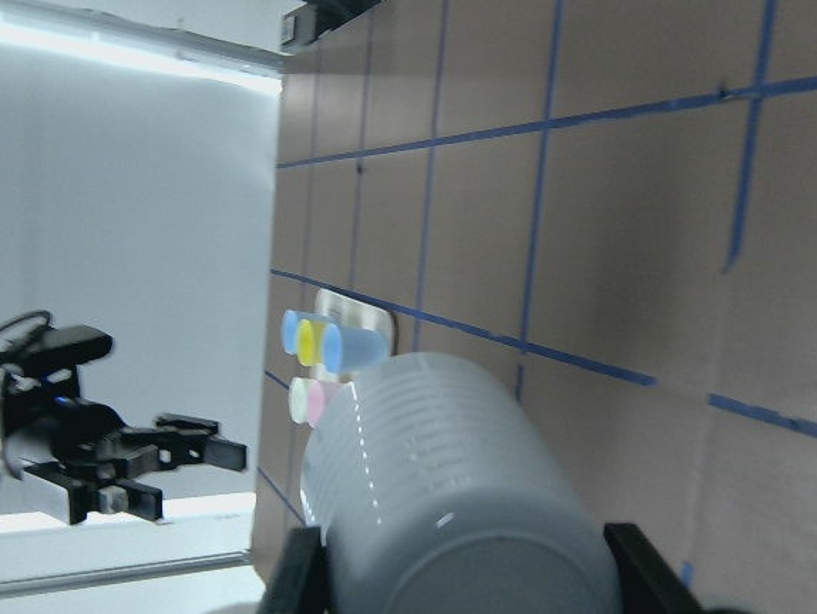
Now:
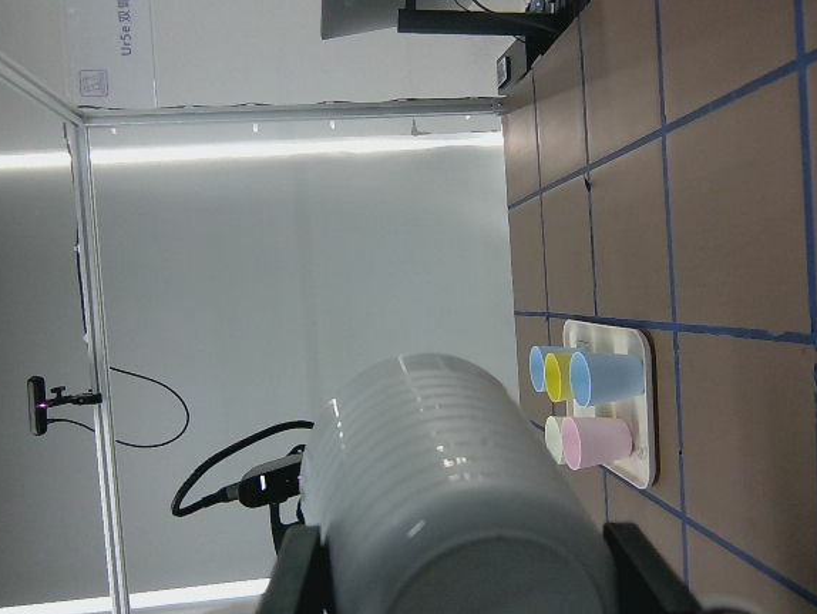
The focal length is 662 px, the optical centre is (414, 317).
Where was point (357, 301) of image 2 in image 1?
[93, 228]
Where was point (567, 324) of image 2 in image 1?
[321, 292]
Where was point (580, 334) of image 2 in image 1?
[332, 304]
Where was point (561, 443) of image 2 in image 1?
[306, 404]
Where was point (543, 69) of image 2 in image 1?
[330, 44]
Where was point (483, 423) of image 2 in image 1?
moved
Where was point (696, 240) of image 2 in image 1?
[446, 245]
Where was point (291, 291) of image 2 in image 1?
[11, 205]
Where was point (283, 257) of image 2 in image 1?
[6, 164]
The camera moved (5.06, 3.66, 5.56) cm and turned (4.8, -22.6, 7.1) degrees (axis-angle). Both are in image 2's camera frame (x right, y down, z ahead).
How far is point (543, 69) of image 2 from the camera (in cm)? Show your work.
In image 1: (330, 44)
Lens distortion: small
Without the rotation = (330, 44) rotated by (-4.8, 22.6, -7.1) degrees = (564, 99)
Parallax in y = 99 - 69 = 30 px
Pixels from centre = 99 - 317 = -218 px
Depth = (focal length · move down - pixels from centre · move ahead) / parallax = (662 · 3.66 - (-218) · 5.56) / 30 = (2422.92 - (-1212.08)) / 30 = 3635 / 30 = 121.2 cm
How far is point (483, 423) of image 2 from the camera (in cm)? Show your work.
In image 1: it moved, so can't triangulate
Estimated depth ≈ 14.6 cm
